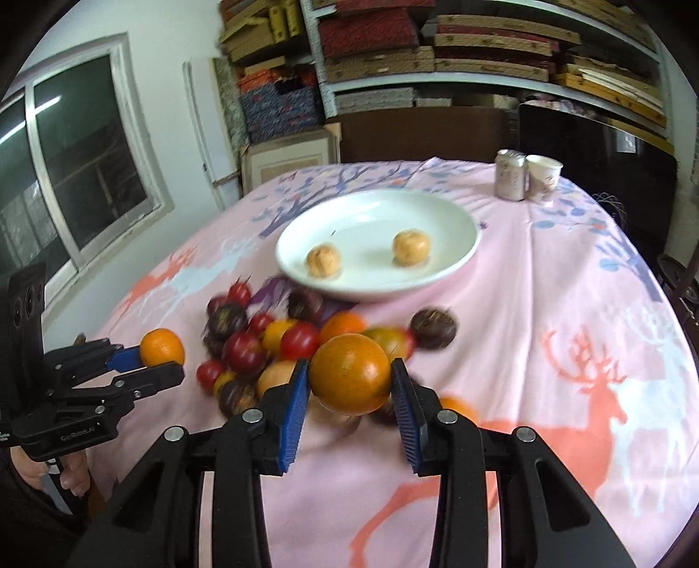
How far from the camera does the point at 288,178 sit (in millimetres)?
723

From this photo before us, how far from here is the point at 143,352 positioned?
0.148m

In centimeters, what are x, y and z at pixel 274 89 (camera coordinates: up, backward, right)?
(123.0, -119.3, -45.4)

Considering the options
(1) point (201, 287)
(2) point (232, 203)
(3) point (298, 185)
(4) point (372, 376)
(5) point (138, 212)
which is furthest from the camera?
(2) point (232, 203)

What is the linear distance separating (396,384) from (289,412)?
0.149 ft

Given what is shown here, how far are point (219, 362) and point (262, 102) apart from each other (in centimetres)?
168.0

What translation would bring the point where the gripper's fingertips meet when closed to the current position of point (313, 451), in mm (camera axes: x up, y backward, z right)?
(-71, -36, -27)

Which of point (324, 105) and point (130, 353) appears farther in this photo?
point (324, 105)

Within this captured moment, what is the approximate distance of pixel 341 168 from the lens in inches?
27.18

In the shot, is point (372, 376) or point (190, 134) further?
point (190, 134)

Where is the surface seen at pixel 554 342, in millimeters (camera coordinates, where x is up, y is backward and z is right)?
(-40, -189, 182)

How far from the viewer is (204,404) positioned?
0.208 meters

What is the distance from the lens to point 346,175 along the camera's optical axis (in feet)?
2.088

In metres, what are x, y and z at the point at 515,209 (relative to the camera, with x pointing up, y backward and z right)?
(0.156, -0.393, 0.288)

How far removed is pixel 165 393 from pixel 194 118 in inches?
61.07

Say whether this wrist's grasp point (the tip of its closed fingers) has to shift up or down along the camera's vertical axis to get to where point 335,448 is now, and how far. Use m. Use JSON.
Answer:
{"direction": "down", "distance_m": 0.068}

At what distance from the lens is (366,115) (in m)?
1.097

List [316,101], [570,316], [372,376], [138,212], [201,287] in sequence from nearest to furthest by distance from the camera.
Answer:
[372,376]
[570,316]
[201,287]
[138,212]
[316,101]

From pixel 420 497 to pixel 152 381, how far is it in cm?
18.4

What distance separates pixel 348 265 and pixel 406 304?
3.77 inches

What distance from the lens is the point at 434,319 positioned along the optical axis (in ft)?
0.718

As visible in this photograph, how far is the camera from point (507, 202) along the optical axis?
0.417 metres

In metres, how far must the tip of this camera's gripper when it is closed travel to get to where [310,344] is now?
0.076

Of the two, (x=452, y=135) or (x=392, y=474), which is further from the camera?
(x=452, y=135)

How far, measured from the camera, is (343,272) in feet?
1.031

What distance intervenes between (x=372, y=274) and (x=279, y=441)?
0.250m

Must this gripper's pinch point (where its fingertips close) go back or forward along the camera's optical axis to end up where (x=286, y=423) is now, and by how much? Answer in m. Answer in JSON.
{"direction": "back", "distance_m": 0.055}
